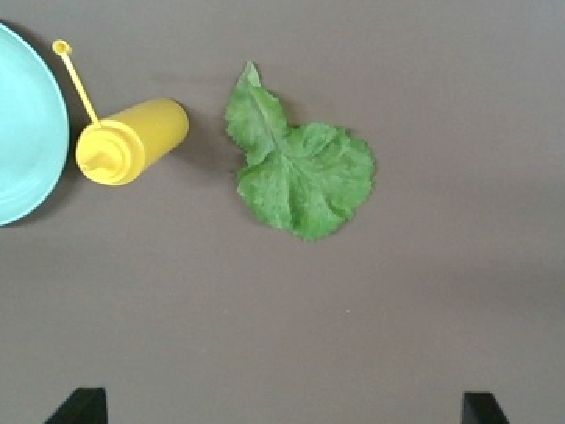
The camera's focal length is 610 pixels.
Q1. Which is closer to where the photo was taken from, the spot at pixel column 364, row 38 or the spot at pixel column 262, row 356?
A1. The spot at pixel column 364, row 38.

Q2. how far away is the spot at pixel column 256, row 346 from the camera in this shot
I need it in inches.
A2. 24.3 in.

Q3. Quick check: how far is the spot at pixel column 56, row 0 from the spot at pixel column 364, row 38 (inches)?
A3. 10.7 in.

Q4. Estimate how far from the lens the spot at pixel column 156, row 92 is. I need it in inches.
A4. 21.8 in.

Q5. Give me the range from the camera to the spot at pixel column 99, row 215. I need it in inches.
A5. 23.3 in.

